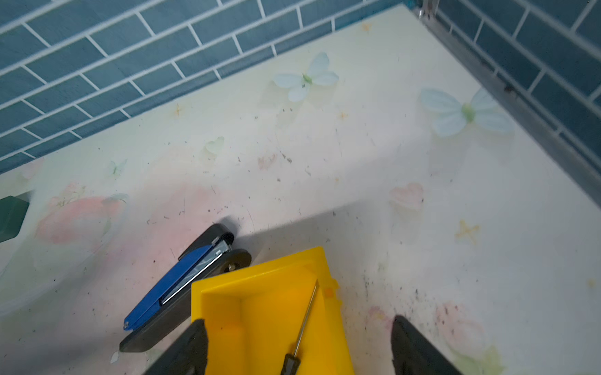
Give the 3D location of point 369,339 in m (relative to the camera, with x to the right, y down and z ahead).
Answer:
(0.065, 0.136, 0.219)

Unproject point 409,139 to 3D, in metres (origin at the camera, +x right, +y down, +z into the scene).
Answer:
(0.142, -0.058, 0.310)

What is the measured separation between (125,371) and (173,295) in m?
0.102

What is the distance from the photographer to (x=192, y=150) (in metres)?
0.390

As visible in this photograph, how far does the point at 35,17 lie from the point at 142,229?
13.03 inches

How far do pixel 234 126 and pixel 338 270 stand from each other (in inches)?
10.86

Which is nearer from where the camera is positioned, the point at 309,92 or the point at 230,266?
the point at 230,266

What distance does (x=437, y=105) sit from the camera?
32.5 centimetres

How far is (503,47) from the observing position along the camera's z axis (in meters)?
0.350

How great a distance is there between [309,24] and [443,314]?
0.472 meters

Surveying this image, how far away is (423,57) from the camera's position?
0.373 metres

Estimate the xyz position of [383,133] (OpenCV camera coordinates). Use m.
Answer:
(0.114, -0.069, 0.323)

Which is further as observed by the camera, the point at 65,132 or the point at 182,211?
the point at 65,132

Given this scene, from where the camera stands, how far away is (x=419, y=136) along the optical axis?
12.18 inches

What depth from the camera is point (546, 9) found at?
0.288 metres

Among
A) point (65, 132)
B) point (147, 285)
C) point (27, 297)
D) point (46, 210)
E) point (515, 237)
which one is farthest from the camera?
point (65, 132)

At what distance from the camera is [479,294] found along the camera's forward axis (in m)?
0.218

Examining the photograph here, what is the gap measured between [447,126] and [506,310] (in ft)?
0.660

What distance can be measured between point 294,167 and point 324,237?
0.105 meters

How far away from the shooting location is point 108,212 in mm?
368

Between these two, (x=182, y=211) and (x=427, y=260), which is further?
(x=182, y=211)

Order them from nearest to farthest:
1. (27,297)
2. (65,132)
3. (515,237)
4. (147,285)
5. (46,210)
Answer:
1. (515,237)
2. (147,285)
3. (27,297)
4. (46,210)
5. (65,132)

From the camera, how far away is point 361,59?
1.308ft
